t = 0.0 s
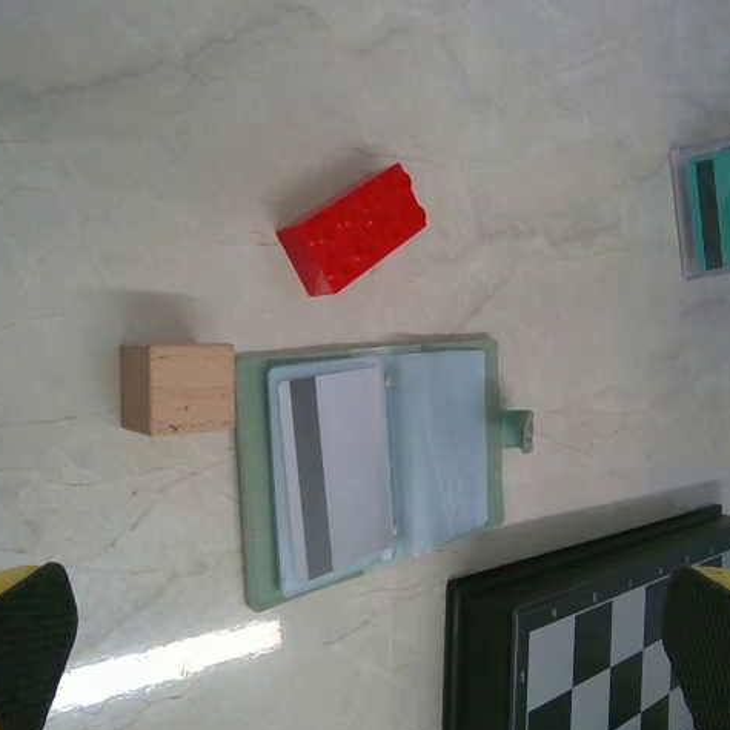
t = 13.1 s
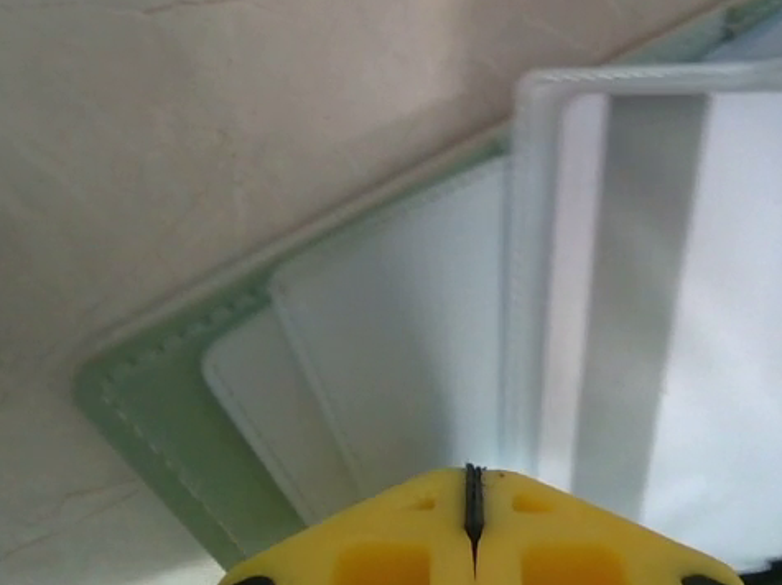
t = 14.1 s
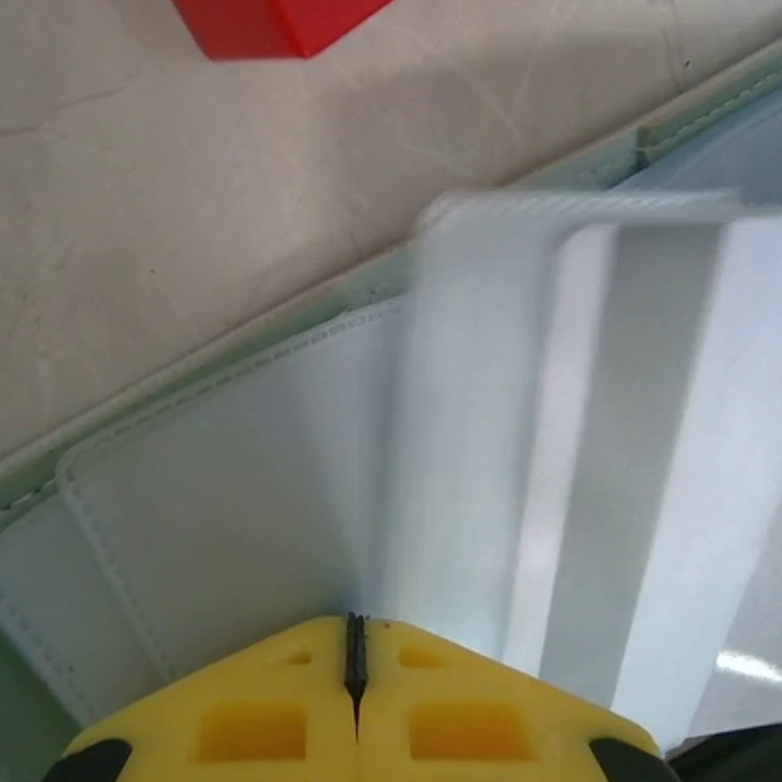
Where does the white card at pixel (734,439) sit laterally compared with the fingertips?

right 47 millimeters

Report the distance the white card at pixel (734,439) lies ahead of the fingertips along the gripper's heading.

~9 millimeters

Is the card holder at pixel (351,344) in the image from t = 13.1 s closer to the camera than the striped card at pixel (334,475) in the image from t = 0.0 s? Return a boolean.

true

